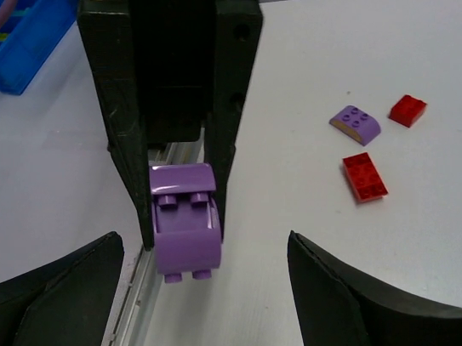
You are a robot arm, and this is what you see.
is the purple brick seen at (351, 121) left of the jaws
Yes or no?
No
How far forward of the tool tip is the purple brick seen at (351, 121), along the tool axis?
0.284 metres more.
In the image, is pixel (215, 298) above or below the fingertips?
In the image, pixel (215, 298) is below the fingertips.
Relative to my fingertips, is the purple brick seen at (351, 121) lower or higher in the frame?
The purple brick seen at (351, 121) is higher in the frame.
